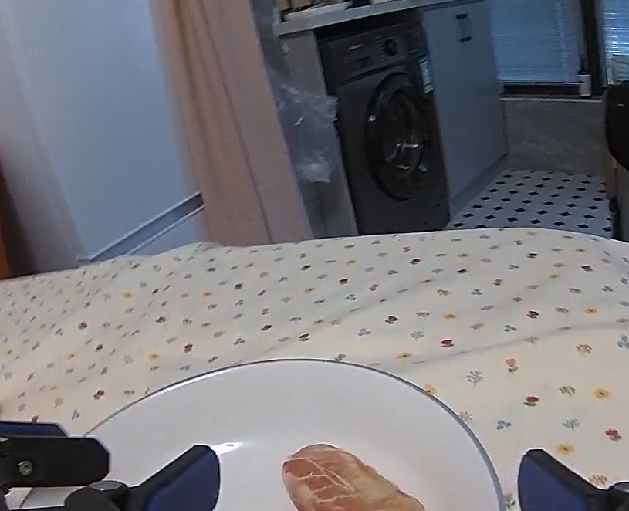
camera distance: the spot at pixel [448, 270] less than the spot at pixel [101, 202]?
yes
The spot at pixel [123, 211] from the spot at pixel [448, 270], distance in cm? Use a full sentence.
The direct distance between the spot at pixel [123, 211] and the spot at pixel [448, 270] works out to 91.1 cm.
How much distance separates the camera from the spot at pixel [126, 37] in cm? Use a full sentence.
The range from the camera to the spot at pixel [126, 37] is 111.3 cm.
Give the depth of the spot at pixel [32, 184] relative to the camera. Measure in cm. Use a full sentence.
The scene depth at the spot at pixel [32, 184] is 109.0 cm.
